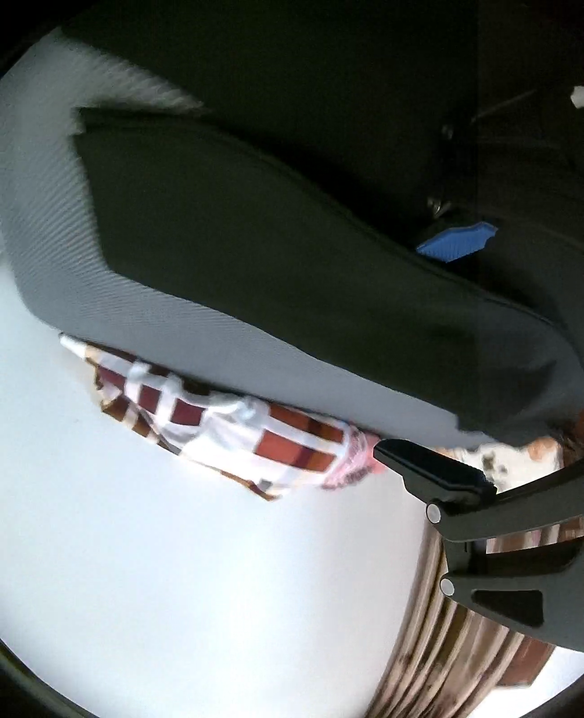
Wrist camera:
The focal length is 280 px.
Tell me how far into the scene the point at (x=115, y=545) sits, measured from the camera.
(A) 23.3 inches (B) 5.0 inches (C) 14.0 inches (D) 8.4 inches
C
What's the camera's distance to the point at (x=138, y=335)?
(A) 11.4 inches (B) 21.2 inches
A
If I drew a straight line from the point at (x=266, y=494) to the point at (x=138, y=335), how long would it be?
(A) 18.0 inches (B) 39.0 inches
A
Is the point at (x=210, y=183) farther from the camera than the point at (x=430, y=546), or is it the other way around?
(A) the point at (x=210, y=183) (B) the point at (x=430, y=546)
B
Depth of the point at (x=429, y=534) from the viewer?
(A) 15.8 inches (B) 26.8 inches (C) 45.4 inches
C
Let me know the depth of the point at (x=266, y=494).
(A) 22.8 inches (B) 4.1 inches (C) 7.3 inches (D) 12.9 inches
A
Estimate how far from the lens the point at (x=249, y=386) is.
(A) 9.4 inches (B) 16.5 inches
B
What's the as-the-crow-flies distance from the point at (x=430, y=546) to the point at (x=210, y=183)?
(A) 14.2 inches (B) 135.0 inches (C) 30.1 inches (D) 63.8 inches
D
